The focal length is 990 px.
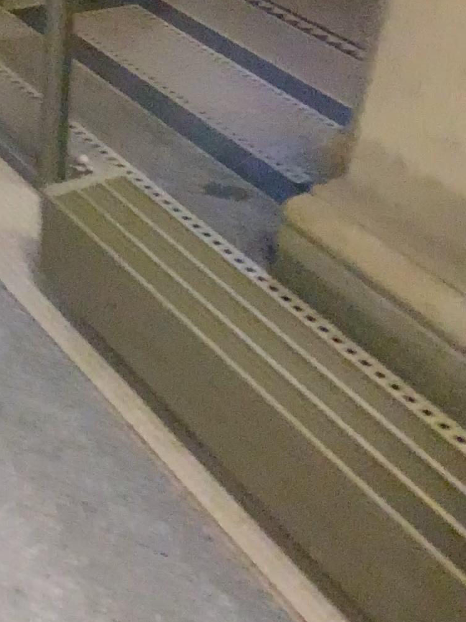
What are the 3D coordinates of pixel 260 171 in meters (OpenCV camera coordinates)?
(0.08, -0.39, 2.78)

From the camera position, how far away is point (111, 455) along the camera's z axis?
1.82 metres

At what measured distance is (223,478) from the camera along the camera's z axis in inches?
71.8

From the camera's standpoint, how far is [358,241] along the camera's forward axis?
2192mm

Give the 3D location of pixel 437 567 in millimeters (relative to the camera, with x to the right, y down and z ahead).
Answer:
(270, 338, 1381)

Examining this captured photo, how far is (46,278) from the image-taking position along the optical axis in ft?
7.08

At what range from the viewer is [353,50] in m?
3.59

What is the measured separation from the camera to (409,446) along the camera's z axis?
1.52 m

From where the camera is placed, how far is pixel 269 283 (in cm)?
234

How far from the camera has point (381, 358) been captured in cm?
223

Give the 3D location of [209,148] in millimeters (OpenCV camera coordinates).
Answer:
(-67, -470, 2833)

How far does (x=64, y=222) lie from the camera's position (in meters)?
2.02
